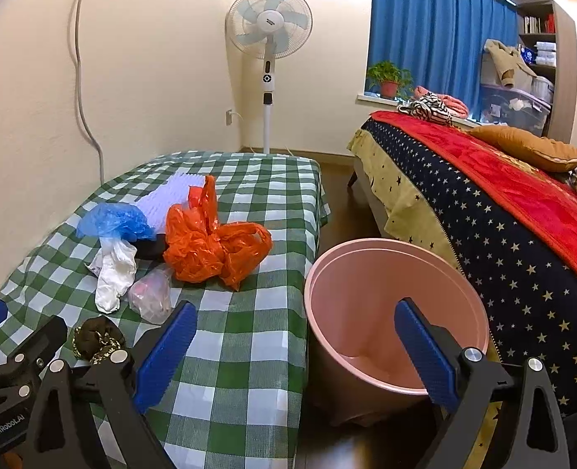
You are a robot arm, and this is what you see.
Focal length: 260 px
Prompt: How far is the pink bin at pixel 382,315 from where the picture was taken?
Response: 0.431 m

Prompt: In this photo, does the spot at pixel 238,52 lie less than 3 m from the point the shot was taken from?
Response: yep

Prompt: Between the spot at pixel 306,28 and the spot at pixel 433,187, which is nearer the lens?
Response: the spot at pixel 433,187

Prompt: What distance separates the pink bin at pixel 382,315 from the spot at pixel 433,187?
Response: 0.262 m

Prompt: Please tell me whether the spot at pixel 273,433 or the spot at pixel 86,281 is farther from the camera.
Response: the spot at pixel 86,281

